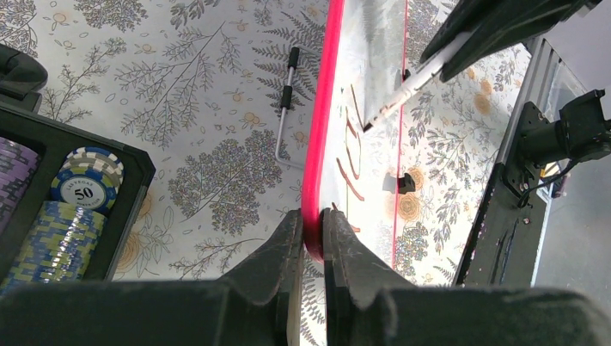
Quick one: the spot at pixel (234,204) nearer the lens than the spot at pixel (332,234)?
A) Yes
B) No
B
Checking: how far is the spot at pixel (504,266) from the spot at pixel (332,225)?
A) 35.1 centimetres
B) 24.9 centimetres
C) 49.4 centimetres
D) 69.6 centimetres
C
How far apart are the spot at pixel (68,58) and the spot at pixel (171,186) in real space, point to point?
A) 8.5 centimetres
B) 14.2 centimetres
C) 23.8 centimetres
D) 40.0 centimetres
B
Work out how far the spot at pixel (201,200) is from the camera's viewpoint.
A) 16.9 centimetres
B) 34.9 centimetres
B
Please determine how far apart the spot at pixel (201,200) and the spot at pixel (234,204) are.
A) 1.1 centimetres
B) 5.2 centimetres
C) 3.1 centimetres
D) 1.9 centimetres
C
Is the camera closer to the spot at pixel (332,225) than to the spot at pixel (504,266)?
A) No
B) Yes
B
what depth is the spot at pixel (68,58) at
A) 14.0 centimetres
B) 33.0 centimetres
C) 50.8 centimetres
D) 21.5 centimetres
B
